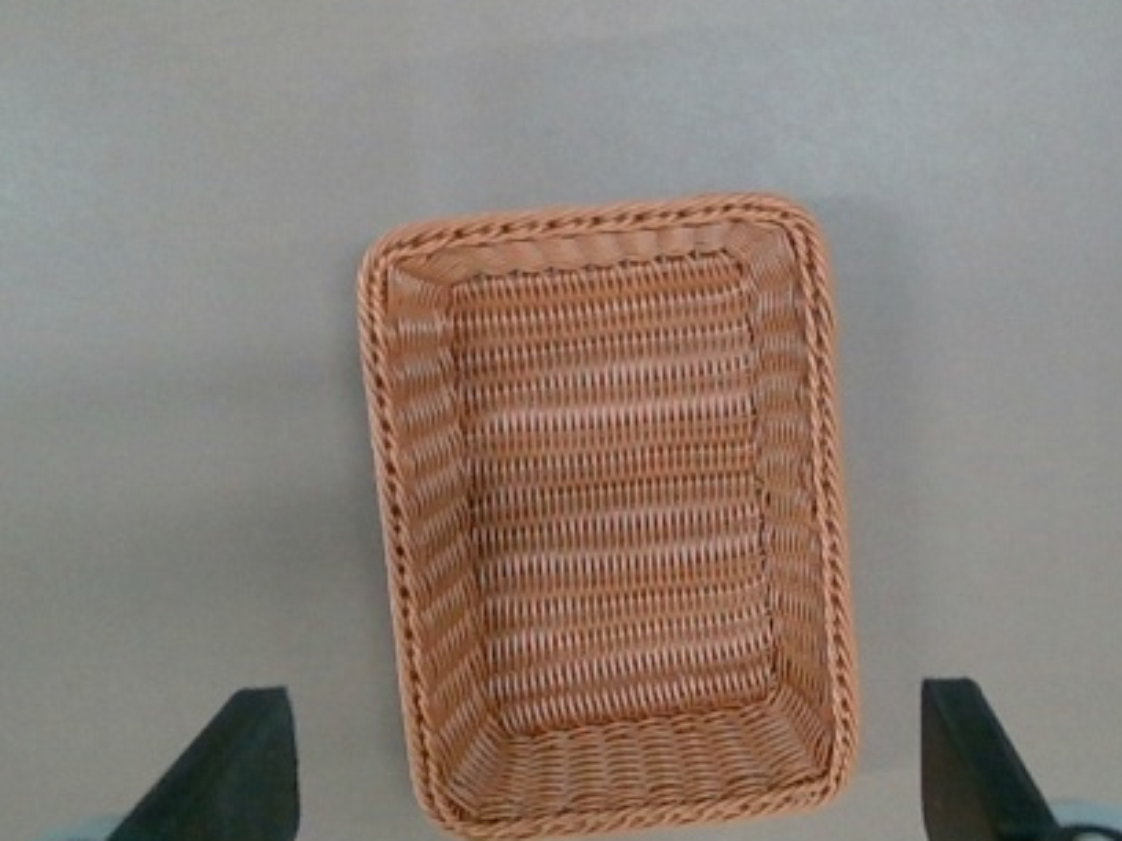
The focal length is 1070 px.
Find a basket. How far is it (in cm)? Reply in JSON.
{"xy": [603, 394], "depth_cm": 61.4}
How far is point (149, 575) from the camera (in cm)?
62.2
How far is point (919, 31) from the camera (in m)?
0.602
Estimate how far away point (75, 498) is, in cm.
61.7
